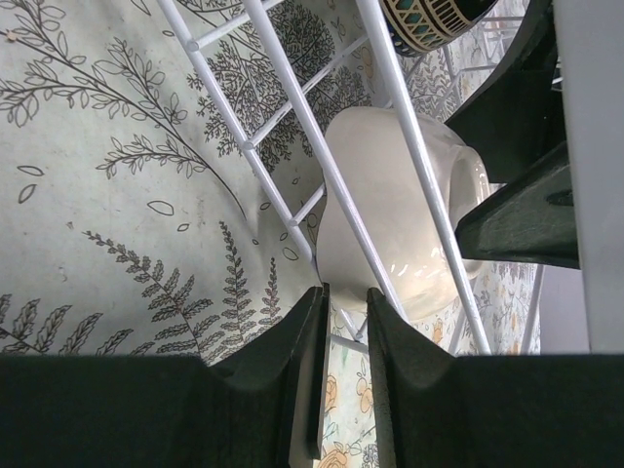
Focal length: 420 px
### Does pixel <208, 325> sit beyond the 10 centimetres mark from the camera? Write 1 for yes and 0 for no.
1

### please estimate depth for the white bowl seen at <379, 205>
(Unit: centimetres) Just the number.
14.2

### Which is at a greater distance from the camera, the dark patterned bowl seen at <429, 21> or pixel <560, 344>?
pixel <560, 344>

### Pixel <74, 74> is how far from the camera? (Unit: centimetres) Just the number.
11.2

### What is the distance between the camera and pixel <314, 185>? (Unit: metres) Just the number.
0.189

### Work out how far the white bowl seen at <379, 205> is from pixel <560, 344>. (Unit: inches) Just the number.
28.5

